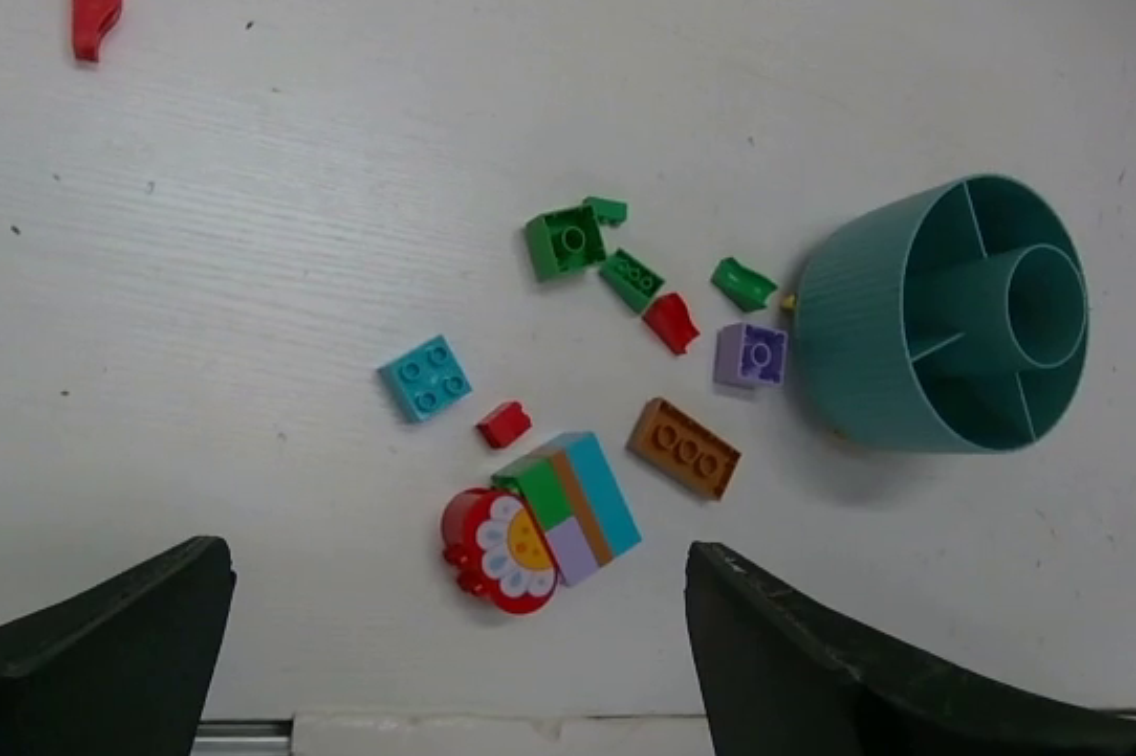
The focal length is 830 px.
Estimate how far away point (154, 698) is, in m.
0.117
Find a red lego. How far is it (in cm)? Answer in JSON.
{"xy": [669, 313], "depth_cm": 45.1}
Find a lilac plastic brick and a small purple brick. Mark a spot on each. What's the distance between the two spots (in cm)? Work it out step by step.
Lilac plastic brick: pixel (753, 352), depth ≈ 47.4 cm
Small purple brick: pixel (566, 541), depth ≈ 41.0 cm
Difference across the image ≈ 15.4 cm
Depth difference = 47.4 − 41.0 = 6.4 cm
Total distance = √(difference across the image² + depth difference²) = √(15.4² + 6.4²) = 16.7 cm
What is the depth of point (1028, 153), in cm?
58.0
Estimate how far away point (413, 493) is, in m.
0.413
